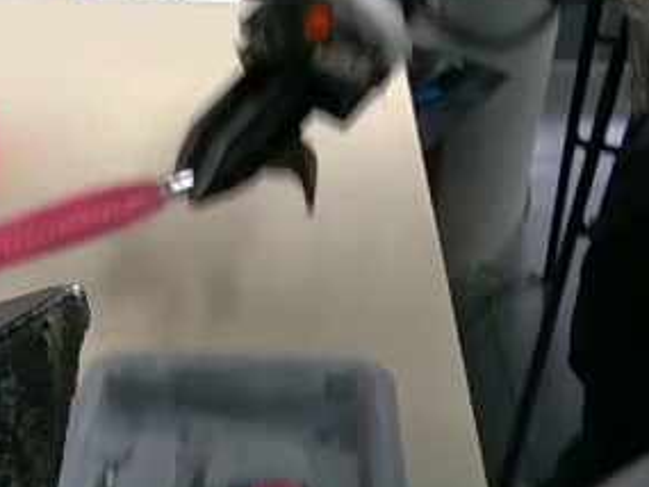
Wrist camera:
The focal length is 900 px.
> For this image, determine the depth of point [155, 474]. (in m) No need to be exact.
0.30 metres
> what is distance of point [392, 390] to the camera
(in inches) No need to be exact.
13 inches
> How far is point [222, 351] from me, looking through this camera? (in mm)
377 millimetres
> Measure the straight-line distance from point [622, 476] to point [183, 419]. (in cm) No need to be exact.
24 centimetres
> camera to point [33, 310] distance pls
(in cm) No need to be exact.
9 centimetres
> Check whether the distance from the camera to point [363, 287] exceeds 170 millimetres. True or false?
true
